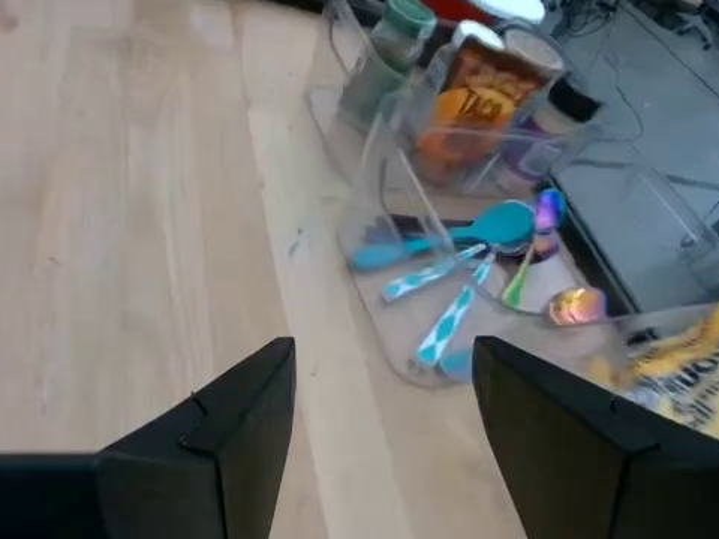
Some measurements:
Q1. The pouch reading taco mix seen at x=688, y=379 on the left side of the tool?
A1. No.

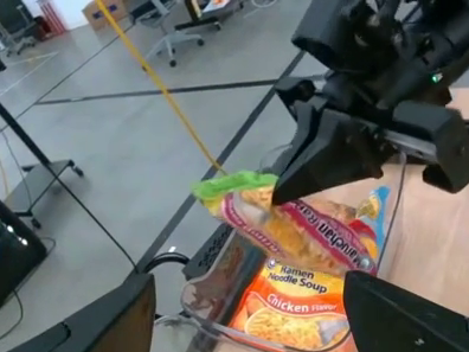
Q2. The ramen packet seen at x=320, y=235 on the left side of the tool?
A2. No.

